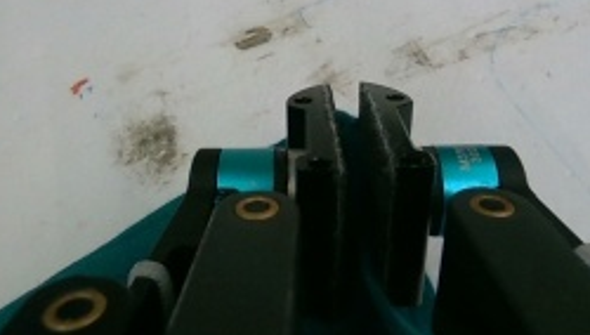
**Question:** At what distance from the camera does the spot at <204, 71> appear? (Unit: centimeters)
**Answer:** 21.9

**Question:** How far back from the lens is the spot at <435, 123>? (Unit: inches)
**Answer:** 7.4

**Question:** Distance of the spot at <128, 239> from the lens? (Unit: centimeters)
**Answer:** 17.7

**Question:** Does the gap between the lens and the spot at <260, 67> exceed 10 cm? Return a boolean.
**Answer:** true

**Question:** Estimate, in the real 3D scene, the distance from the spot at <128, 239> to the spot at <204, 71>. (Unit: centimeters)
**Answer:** 8.0

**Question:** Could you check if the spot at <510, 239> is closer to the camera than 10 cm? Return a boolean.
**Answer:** true

